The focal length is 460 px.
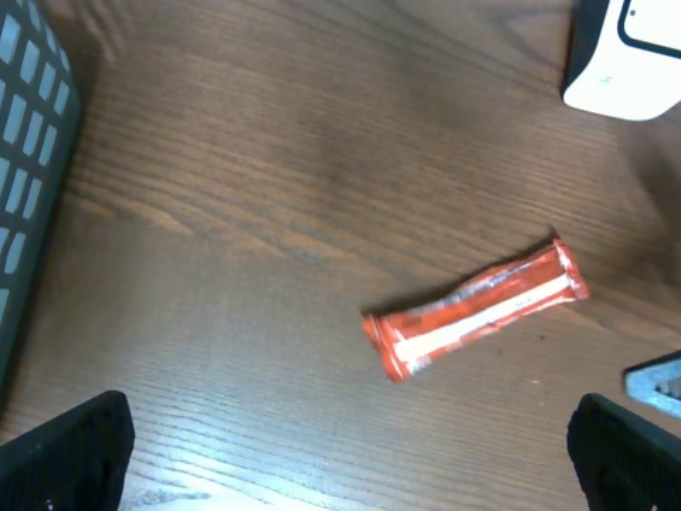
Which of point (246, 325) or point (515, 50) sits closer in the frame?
point (246, 325)

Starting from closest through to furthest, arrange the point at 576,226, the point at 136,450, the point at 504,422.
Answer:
1. the point at 136,450
2. the point at 504,422
3. the point at 576,226

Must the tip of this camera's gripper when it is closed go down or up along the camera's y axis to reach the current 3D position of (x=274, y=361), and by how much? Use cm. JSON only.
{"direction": "down", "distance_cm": 4.6}

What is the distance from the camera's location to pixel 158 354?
13.56 inches

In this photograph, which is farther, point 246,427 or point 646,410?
point 646,410

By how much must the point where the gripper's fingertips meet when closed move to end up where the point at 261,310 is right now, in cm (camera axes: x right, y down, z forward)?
(-6.1, 0.8, 26.0)

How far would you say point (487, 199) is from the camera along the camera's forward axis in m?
0.382

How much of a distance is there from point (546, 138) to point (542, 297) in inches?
5.41

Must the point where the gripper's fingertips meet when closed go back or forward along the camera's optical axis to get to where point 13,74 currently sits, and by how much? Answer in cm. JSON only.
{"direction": "forward", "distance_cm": 15.4}

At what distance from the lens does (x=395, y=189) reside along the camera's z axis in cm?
37.6

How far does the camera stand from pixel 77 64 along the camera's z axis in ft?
1.198

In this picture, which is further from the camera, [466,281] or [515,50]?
[515,50]

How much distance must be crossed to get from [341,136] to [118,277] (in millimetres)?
204

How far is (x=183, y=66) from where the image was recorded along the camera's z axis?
372 mm

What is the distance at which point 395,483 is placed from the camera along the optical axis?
1.143 feet

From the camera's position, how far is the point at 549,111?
0.397m

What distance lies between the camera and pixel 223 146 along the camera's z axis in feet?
1.205

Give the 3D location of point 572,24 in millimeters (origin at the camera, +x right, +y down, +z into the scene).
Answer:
(210, -209, 409)

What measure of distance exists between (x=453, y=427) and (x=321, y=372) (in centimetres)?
11.2

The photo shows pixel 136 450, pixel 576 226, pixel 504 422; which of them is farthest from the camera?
pixel 576 226

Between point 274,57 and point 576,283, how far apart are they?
0.313 metres

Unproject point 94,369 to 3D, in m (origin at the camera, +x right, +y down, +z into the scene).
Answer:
(-0.181, 0.084, 0.339)

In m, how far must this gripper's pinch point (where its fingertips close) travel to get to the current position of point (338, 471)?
0.282

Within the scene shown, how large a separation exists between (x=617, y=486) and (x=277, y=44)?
38.4cm

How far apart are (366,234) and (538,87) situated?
0.666 feet

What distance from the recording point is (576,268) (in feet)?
1.248

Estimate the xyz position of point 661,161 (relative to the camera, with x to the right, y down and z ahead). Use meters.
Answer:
(0.286, -0.084, 0.401)
